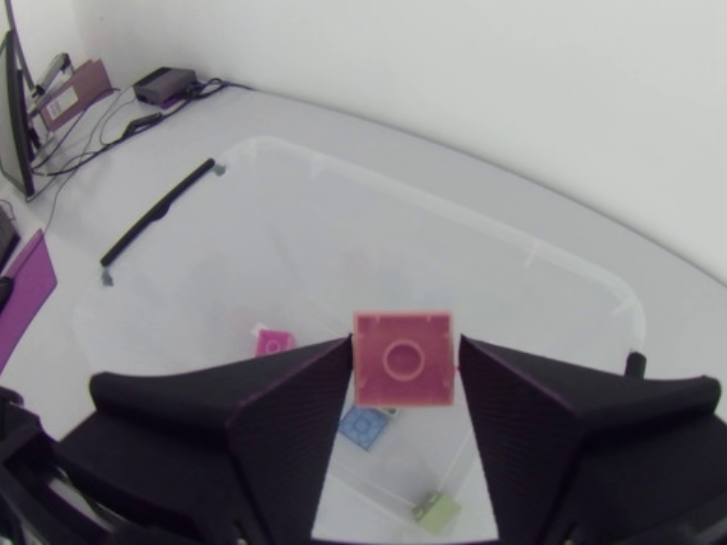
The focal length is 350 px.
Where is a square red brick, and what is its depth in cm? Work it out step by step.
Location: (402, 361)
Opposite edges: (355, 360), (453, 360)
Apparent size = 453 - 355 = 98 px
Real size ≈ 3.6 cm
Distance = focal length * real size / apparent size = 350 * 3.6 / 98 = 12.9 cm
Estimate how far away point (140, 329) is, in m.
0.19
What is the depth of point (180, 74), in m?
0.64
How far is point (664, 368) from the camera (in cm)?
29.7
